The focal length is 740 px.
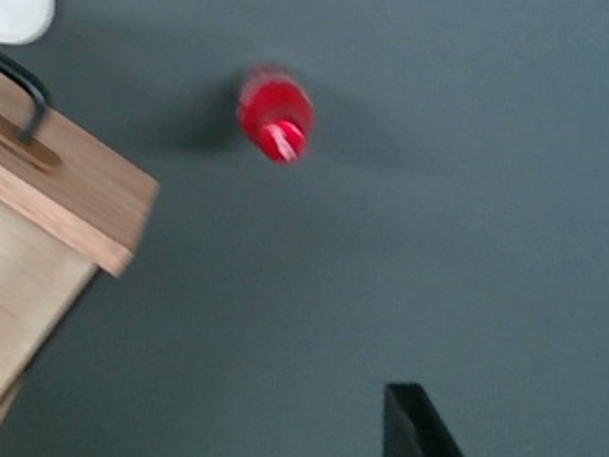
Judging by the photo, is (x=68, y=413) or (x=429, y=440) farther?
(x=68, y=413)

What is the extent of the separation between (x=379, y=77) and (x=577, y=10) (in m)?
0.17

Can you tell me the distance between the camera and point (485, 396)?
751 mm

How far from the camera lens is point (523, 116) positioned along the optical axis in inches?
25.96

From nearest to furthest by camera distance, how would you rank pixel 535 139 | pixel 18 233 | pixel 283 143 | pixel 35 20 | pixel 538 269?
pixel 18 233, pixel 283 143, pixel 35 20, pixel 535 139, pixel 538 269

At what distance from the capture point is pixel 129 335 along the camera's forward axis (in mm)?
691

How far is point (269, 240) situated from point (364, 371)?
0.522ft

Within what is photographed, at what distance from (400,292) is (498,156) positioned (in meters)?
0.15

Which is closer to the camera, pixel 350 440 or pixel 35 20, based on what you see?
pixel 35 20

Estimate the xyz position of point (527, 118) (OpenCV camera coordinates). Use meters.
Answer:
(0.190, -0.097, 0.660)

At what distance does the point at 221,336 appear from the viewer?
27.64 inches

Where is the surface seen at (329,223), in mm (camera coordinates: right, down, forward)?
(21, -5, 675)

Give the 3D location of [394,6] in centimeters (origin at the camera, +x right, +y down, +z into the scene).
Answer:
(7.5, -18.5, 61.5)

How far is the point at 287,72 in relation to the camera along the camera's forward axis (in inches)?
24.54

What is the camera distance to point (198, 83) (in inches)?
24.37

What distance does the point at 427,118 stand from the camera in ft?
2.14

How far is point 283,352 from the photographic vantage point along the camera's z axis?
714 millimetres

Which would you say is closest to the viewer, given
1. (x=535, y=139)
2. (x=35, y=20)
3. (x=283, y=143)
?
(x=283, y=143)

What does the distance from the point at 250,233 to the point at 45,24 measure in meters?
0.26

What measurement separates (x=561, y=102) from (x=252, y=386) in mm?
379

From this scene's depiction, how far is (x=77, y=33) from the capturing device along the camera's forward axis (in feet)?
1.95

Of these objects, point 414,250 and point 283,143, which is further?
point 414,250

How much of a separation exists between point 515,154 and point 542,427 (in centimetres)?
27.5
